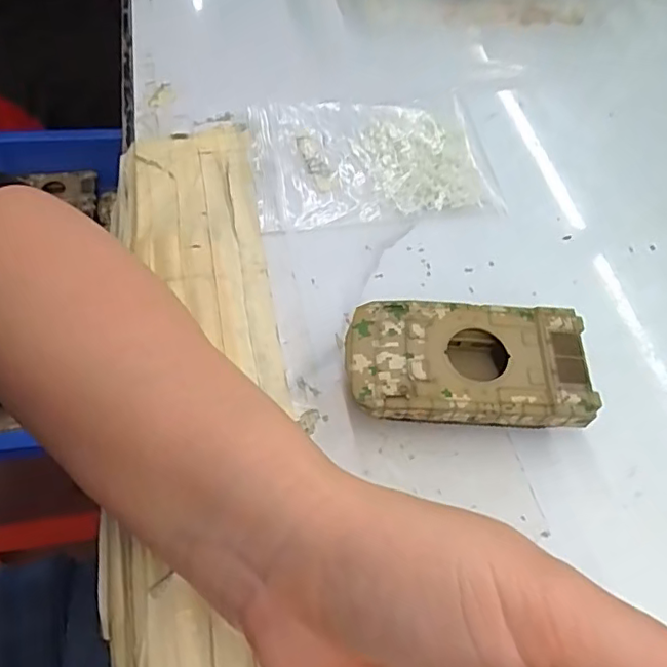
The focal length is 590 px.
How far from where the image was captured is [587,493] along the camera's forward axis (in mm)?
237

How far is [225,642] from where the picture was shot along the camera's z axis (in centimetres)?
19.4

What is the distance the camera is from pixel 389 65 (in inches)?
17.91

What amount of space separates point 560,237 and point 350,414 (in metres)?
0.153

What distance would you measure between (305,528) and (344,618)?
0.071ft

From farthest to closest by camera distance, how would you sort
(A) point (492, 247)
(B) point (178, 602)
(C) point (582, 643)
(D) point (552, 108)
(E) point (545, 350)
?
(D) point (552, 108)
(A) point (492, 247)
(E) point (545, 350)
(B) point (178, 602)
(C) point (582, 643)

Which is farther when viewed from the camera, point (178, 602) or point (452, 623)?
point (178, 602)

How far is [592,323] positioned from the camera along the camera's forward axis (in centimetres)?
27.7

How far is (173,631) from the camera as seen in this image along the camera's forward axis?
19.5 cm

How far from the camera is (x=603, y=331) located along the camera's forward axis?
0.276 m

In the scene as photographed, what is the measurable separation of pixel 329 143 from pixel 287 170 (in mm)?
33

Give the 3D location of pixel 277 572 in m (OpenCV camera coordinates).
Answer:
(-0.014, 0.059, 0.146)

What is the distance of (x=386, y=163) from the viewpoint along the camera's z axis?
0.317 meters

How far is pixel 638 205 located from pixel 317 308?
0.494 m

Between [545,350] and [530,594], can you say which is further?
[545,350]

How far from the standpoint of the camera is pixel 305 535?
14.3cm

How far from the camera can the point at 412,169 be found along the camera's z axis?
1.035 feet

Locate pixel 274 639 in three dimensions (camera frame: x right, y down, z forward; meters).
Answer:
(-0.015, 0.076, 0.146)

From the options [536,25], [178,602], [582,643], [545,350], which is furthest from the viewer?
[536,25]

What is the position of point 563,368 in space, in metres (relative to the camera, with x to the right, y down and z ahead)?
(0.092, 0.014, 0.236)

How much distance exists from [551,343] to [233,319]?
136mm

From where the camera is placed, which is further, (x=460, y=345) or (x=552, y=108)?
(x=552, y=108)

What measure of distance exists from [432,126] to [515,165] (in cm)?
5.3
